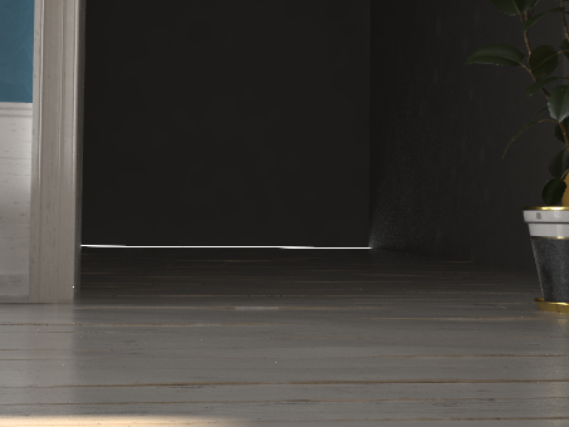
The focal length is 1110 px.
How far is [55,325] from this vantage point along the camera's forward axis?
259cm

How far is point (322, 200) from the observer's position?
9.60 m

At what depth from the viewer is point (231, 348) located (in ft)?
7.12

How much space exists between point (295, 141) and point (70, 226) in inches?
247

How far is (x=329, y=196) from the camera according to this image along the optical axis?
9608 millimetres

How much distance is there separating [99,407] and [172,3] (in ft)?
27.0

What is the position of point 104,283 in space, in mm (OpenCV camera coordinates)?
(-676, 261, 4200)

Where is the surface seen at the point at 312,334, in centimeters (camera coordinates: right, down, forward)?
(6, 27, 245)

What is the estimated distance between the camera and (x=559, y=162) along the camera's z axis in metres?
3.39

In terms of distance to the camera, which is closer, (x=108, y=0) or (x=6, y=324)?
(x=6, y=324)

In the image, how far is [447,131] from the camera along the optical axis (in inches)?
284

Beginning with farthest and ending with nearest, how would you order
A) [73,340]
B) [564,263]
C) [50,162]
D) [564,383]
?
[50,162] > [564,263] > [73,340] > [564,383]

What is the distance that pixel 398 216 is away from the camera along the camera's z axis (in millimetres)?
8541

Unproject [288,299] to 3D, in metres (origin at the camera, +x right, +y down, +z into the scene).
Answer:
(0.01, 0.27, 3.47)

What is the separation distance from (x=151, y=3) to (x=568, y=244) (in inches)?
271

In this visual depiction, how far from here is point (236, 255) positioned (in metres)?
7.32

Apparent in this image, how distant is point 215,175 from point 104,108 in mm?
1090

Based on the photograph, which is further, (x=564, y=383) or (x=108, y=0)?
(x=108, y=0)

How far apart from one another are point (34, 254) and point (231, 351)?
1.38 metres

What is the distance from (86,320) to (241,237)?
683 centimetres

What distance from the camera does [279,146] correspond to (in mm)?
9552

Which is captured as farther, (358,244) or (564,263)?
(358,244)

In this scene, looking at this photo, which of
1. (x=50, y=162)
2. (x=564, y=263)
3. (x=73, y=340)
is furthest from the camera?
(x=50, y=162)
